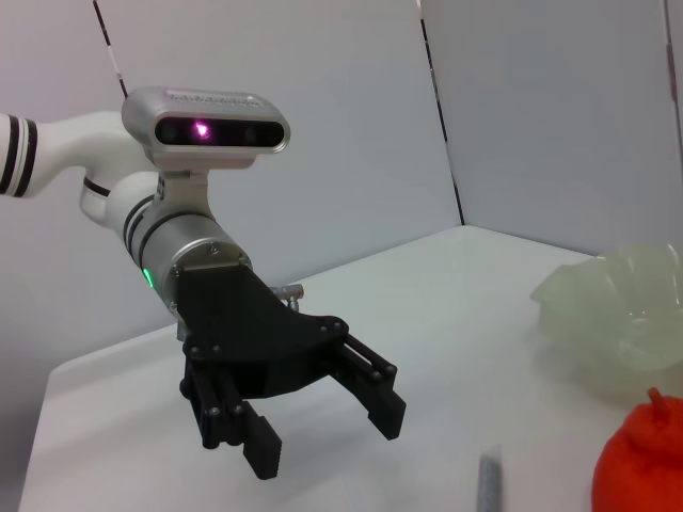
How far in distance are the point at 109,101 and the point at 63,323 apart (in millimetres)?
281

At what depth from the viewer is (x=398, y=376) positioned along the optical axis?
55.2cm

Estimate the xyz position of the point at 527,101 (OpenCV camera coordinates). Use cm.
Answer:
(20.2, -17.5, 73.2)

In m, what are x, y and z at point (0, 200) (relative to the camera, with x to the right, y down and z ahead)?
(-0.409, -0.067, 0.767)

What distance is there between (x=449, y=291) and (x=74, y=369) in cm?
44.5

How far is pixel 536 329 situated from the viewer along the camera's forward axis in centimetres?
57.5

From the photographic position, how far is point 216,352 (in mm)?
321

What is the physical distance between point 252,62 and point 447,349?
46.1cm

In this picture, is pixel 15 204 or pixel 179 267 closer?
pixel 179 267

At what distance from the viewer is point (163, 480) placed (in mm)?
483

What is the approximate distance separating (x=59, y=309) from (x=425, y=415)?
0.535m

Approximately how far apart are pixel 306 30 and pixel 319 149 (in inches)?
5.98

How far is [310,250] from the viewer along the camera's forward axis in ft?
2.957

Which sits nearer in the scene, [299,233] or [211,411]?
[211,411]

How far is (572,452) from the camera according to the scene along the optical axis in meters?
0.401

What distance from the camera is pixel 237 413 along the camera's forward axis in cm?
29.2

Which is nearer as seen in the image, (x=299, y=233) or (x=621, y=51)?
(x=621, y=51)

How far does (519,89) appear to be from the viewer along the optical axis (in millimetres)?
739

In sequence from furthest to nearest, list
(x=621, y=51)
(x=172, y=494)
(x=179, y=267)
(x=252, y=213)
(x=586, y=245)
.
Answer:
(x=252, y=213) → (x=586, y=245) → (x=621, y=51) → (x=172, y=494) → (x=179, y=267)

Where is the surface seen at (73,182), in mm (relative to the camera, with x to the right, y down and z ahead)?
(-332, -90, 786)

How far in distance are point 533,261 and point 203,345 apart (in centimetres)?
50.7

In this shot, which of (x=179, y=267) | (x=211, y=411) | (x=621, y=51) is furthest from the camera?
(x=621, y=51)

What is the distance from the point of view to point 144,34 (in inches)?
30.57
